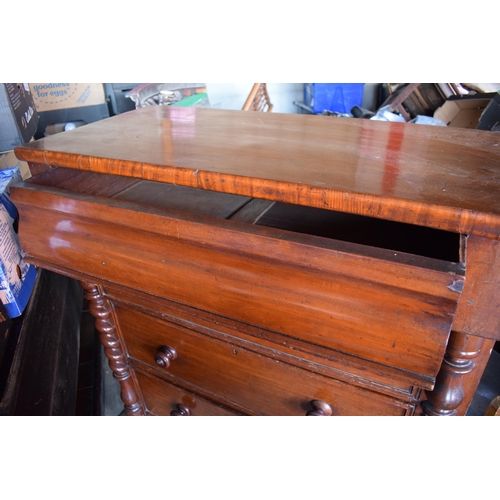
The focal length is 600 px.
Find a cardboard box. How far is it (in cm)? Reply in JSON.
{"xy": [66, 95], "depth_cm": 280.1}
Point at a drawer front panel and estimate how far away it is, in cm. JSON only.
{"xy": [259, 279], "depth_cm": 123.8}
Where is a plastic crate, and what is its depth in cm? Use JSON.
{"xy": [333, 96], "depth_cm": 434.6}
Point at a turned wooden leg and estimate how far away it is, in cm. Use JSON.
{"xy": [112, 347], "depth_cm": 167.9}
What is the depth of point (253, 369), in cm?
143.9
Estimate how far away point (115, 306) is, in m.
1.610
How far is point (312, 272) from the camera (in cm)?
118.3
